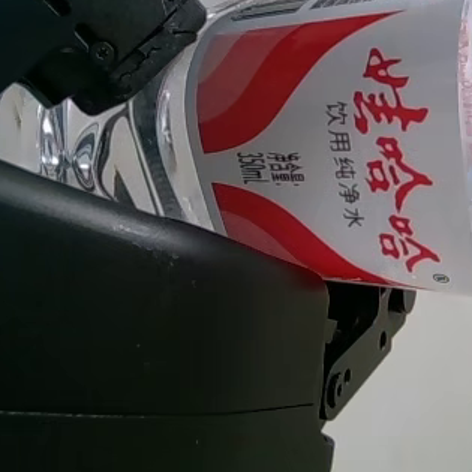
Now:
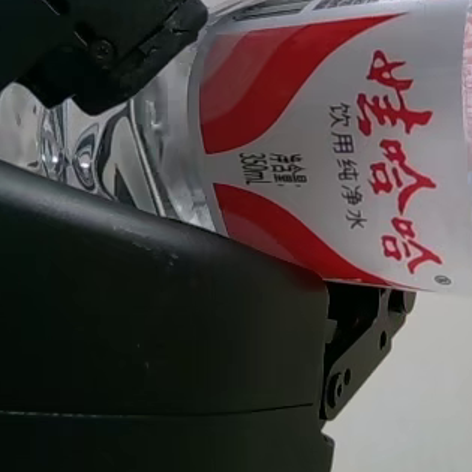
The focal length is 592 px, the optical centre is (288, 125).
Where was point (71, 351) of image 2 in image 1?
on the gripper
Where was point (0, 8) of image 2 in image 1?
on the gripper
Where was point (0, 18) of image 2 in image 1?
on the gripper
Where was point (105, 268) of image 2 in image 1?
on the gripper
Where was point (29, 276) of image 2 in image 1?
on the gripper
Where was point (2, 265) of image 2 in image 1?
on the gripper
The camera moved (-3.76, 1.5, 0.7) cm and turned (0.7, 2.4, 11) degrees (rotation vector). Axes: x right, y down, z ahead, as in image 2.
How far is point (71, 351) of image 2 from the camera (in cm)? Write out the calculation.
Same point in image 1: it moves with the camera, so can't triangulate
Depth by eye ≈ 6.0 cm
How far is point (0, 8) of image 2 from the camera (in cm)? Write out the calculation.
Same point in image 1: it moves with the camera, so can't triangulate
Depth by eye ≈ 7.1 cm
